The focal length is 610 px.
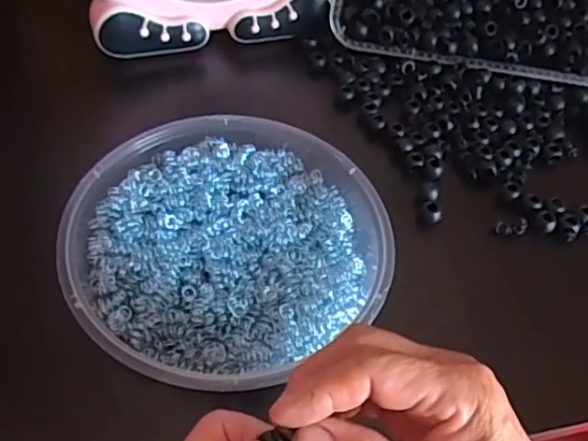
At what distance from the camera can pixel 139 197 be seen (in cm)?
36.9

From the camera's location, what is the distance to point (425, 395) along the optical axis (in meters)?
0.229

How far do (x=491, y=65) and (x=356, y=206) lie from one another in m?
0.199

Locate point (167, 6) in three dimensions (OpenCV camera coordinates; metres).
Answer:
(-0.099, -0.169, 0.479)

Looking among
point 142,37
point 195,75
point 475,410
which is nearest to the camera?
point 475,410

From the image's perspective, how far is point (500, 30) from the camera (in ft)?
1.646

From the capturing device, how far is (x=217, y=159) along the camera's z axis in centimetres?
39.4

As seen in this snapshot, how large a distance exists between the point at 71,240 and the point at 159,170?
0.235 ft

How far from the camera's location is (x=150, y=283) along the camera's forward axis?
0.346 metres

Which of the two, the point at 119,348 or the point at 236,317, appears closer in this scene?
the point at 119,348

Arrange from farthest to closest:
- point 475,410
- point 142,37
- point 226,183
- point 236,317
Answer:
point 142,37 → point 226,183 → point 236,317 → point 475,410

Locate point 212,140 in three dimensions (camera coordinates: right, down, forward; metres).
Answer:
(-0.054, -0.053, 0.401)

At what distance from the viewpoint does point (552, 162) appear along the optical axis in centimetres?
46.6

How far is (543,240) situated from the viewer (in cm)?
42.5

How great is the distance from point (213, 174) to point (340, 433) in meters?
0.201

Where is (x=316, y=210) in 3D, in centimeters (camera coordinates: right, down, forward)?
(1.4, -0.6, 39.1)

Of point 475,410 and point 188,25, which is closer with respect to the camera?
point 475,410

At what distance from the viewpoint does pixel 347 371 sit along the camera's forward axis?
235 mm

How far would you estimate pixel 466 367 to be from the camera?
0.238 meters

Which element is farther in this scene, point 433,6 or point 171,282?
point 433,6

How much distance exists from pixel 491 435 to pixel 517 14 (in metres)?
0.395

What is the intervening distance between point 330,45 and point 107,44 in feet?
0.602

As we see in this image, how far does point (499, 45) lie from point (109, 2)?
31.2 centimetres
